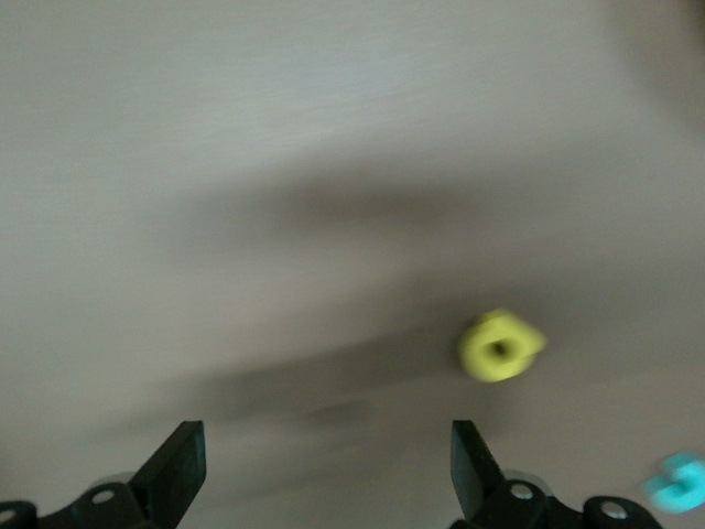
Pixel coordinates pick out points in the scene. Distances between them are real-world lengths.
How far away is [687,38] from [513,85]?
6.3 cm

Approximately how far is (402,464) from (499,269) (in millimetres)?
101

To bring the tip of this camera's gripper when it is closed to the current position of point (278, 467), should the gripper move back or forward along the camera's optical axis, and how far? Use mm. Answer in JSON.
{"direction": "forward", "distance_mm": 34}

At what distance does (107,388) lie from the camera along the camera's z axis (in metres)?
0.187

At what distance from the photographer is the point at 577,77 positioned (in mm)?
155

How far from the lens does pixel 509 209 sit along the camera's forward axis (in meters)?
0.168

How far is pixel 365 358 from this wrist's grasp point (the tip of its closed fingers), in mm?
34

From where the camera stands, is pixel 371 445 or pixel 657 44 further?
pixel 371 445

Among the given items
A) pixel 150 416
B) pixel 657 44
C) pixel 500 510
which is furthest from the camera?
pixel 150 416

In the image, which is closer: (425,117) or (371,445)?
(425,117)

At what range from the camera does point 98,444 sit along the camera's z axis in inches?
7.65

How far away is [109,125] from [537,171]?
16.3cm

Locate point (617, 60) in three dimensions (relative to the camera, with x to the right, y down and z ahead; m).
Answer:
(0.095, -0.076, 0.154)

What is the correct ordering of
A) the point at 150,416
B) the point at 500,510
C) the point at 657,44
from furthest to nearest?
the point at 150,416, the point at 657,44, the point at 500,510

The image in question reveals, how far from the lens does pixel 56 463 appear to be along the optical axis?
0.197 metres

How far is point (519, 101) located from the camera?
0.516 feet

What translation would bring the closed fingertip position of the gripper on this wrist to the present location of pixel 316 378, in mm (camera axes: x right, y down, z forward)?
(-7, -15, 22)

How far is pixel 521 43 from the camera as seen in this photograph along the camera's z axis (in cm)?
15.2

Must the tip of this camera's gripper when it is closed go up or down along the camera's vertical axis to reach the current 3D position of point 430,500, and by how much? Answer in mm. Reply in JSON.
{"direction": "down", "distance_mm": 49}

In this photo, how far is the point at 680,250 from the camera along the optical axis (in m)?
0.173

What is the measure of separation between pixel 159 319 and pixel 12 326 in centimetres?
6.3

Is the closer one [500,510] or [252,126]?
[500,510]

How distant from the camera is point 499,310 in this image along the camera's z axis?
17.8 cm

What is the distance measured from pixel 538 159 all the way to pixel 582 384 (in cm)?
10.1

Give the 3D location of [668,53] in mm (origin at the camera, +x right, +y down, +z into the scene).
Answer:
(113, -78, 154)

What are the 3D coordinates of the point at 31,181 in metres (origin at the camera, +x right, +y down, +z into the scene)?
(-0.126, -0.034, 0.164)

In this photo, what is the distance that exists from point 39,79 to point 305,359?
0.146 m
